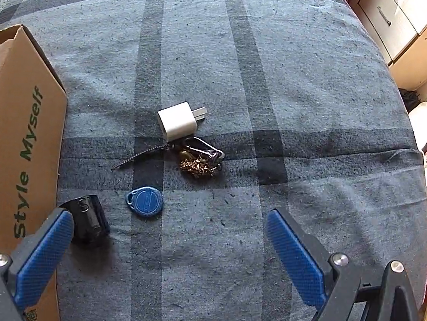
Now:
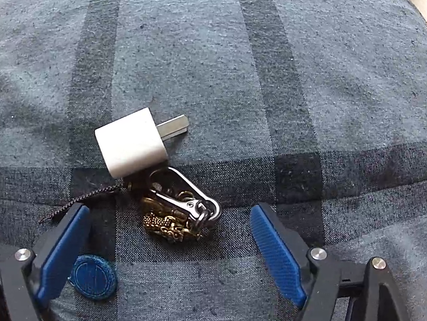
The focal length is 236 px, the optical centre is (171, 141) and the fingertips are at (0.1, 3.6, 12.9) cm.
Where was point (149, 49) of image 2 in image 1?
[182, 73]
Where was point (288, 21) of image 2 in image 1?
[264, 58]
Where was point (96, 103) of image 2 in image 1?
[152, 101]
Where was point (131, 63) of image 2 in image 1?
[172, 80]
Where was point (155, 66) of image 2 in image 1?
[186, 82]
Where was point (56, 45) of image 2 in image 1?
[119, 63]
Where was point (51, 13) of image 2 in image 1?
[111, 40]
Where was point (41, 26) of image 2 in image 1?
[105, 49]
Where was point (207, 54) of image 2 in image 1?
[215, 77]
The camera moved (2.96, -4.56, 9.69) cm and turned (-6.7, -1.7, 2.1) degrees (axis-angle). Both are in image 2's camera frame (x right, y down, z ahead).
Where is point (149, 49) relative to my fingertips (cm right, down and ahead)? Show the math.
In image 1: (182, 73)
Lens distortion: small
Without the rotation = (182, 73) rotated by (6.7, 1.7, -2.1) degrees = (187, 41)
Disparity in x = 187 - 149 = 38 px
Pixels from centre = 187 - 171 = 16 px
Depth = (focal length * move right - pixels from centre * move ahead) / disparity = (236 * 2.96 - 16 * 9.69) / 38 = (698.56 - 155.04) / 38 = 543.52 / 38 = 14.3 cm
Right of the camera ≈ -1.4 cm
Down from the camera ≈ -5.9 cm
Offset = (right, down, depth) - fingertips = (-1.4, -5.9, 14.3) - (0.1, 3.6, 12.9) = (-1.5, -9.5, 1.4) cm
If I closed now, would that point be between the fingertips? no
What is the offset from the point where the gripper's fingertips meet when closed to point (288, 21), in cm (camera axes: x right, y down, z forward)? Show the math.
In image 1: (264, 58)
Lens distortion: too large to triangulate
Depth ≈ 13.7 cm
Right of the camera ≈ 8.3 cm
Down from the camera ≈ -8.6 cm
Offset = (right, down, depth) - fingertips = (8.3, -8.6, 13.7) - (0.1, 3.6, 12.9) = (8.2, -12.2, 0.8) cm
If I closed now, would that point be between the fingertips? no
